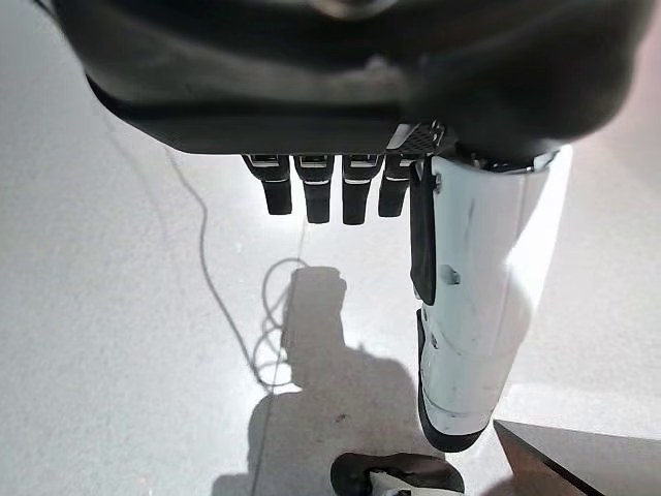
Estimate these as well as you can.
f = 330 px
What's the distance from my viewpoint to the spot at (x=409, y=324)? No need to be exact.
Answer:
512 millimeters.
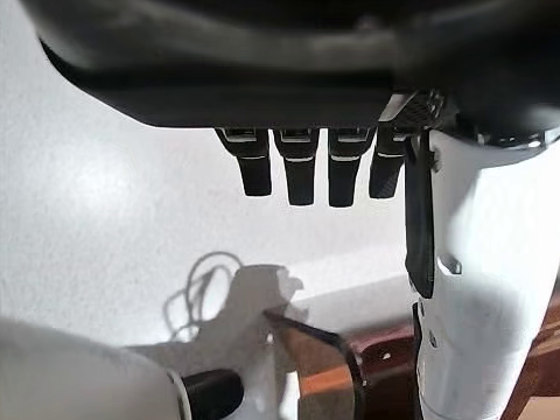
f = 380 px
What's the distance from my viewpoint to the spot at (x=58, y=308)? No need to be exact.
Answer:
510 millimeters.
